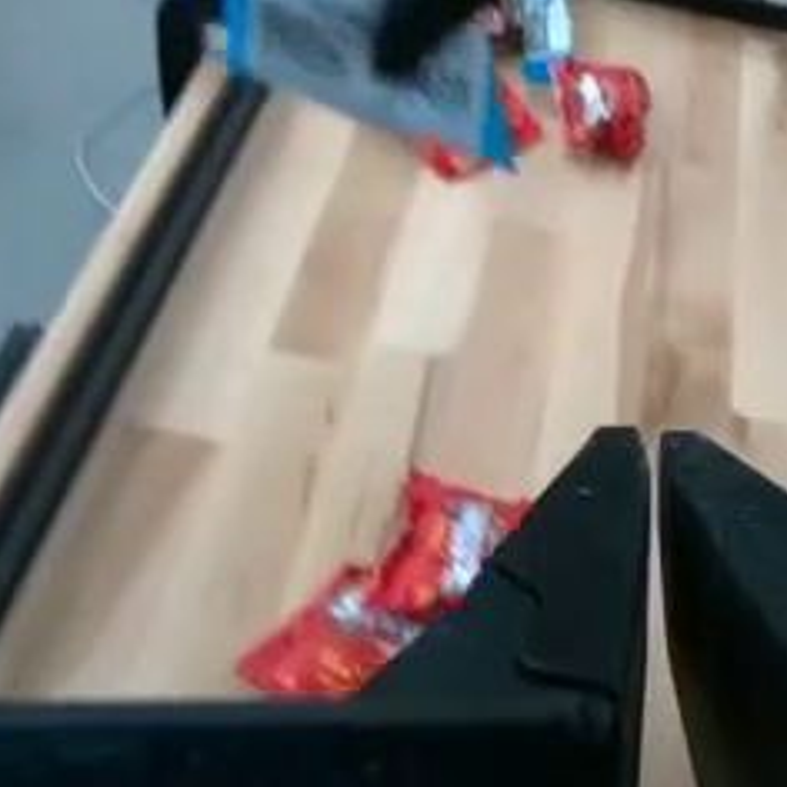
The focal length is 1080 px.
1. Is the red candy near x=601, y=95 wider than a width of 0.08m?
nope
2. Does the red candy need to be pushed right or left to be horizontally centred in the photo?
left
